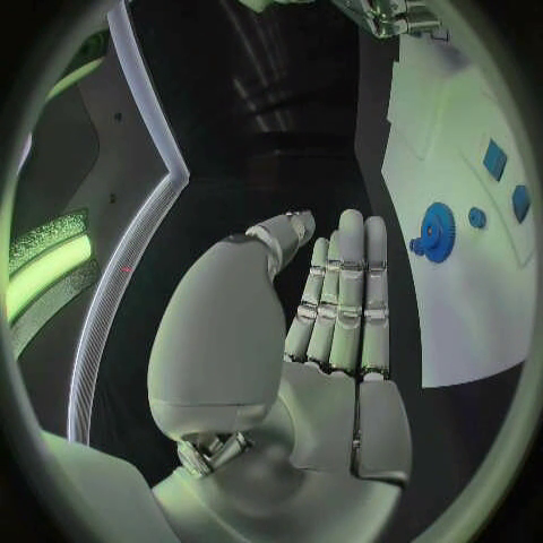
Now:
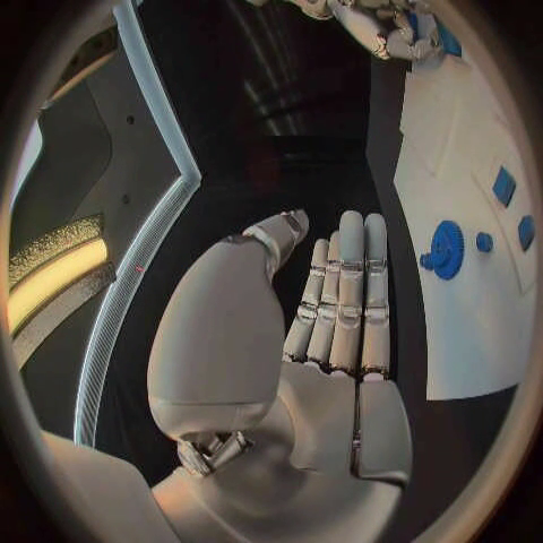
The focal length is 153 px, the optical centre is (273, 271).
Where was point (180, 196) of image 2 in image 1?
[168, 194]
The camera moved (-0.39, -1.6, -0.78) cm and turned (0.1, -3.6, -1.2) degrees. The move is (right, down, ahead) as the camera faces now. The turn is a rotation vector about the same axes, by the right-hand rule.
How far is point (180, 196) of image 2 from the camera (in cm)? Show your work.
Match in image 1: (168, 194)
Lens distortion: too large to triangulate
Depth by eye ≈ 123.1 cm
